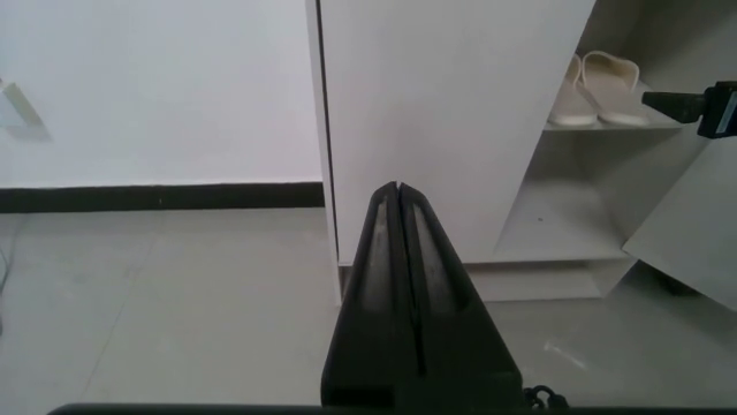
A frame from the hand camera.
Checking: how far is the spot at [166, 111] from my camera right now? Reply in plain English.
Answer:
The estimated depth of the spot at [166, 111] from the camera is 54.1 cm.
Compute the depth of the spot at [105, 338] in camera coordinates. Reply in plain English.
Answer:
Looking through the camera, the spot at [105, 338] is about 52.8 cm away.
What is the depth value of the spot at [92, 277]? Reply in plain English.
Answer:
Seen from the camera, the spot at [92, 277] lies at a depth of 58.6 cm.
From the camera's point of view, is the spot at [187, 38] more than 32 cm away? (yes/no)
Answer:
Yes.
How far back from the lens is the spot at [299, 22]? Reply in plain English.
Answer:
The distance between the lens and the spot at [299, 22] is 46.7 cm.
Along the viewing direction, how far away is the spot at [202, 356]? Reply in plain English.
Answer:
From the viewpoint of this photo, the spot at [202, 356] is 51.4 cm away.
